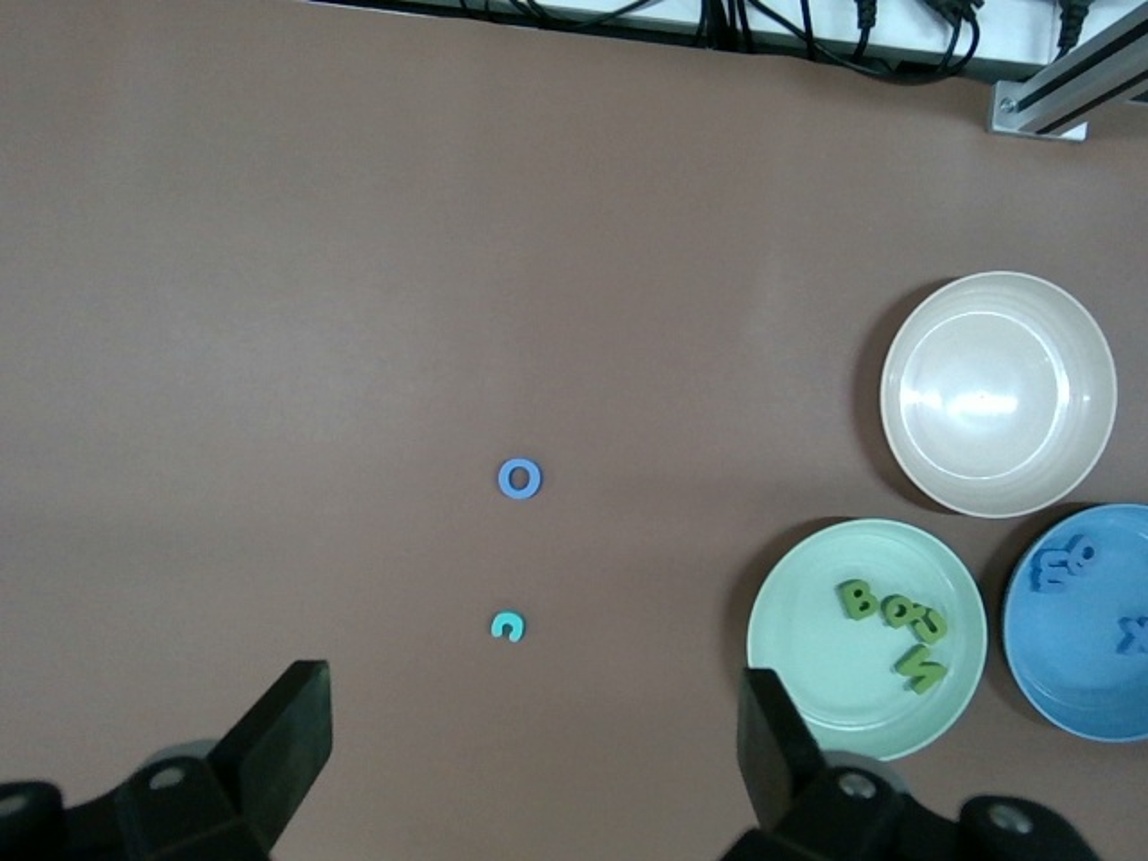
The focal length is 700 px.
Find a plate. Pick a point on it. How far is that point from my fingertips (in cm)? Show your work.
Where the fingertips would meet: at (536, 701), depth ≈ 16.4 cm
Plate: at (834, 659), depth ≈ 57.3 cm
Forward = object depth - fingertip depth = 57.3 - 16.4 = 40.9 cm
Right of the fingertips ≈ 22.2 cm
Down from the fingertips ≈ 12.1 cm
Total distance = √(forward² + right² + down²) = √(40.9² + 22.2² + 12.1²) = 48.1 cm
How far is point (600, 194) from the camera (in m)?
0.554
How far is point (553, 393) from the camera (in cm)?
55.7
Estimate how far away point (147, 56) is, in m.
0.530
